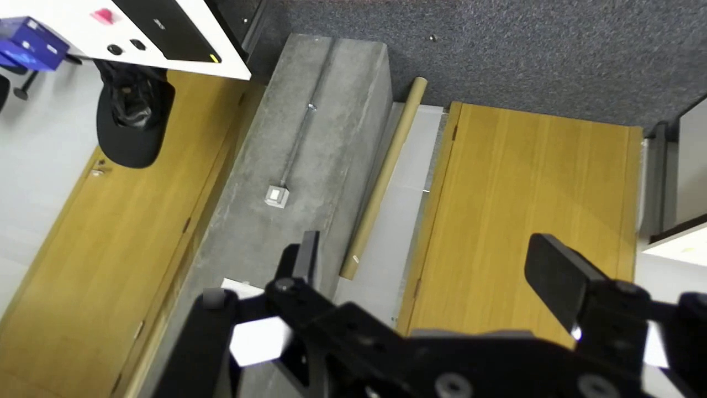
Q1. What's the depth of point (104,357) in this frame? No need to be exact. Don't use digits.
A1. Two hundred twenty centimetres

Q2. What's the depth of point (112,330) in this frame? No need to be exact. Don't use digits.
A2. Two hundred twenty-five centimetres

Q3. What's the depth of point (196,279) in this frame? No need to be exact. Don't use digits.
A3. One hundred seventy-nine centimetres

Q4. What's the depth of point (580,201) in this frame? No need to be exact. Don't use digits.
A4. Two hundred six centimetres

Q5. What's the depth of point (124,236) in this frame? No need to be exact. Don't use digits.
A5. Two hundred forty-seven centimetres

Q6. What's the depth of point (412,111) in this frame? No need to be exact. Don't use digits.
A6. Two hundred twenty-seven centimetres

